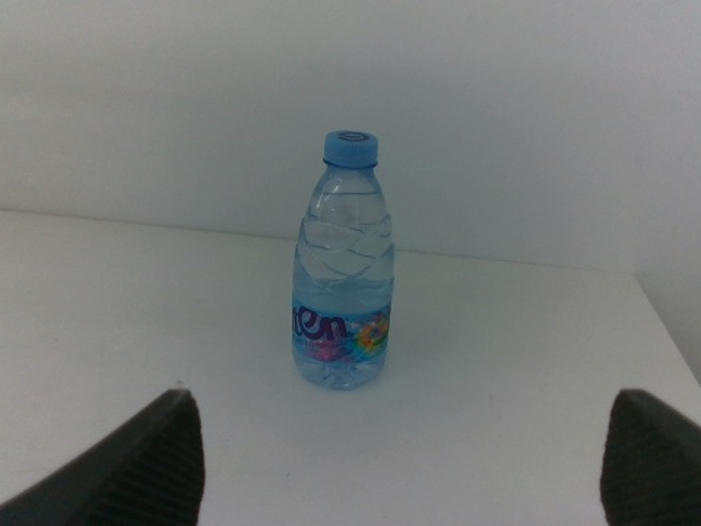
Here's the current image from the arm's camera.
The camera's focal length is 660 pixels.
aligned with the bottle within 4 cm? No.
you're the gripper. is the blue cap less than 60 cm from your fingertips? Yes.
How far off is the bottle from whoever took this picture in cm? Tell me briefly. 39.8 cm or so.
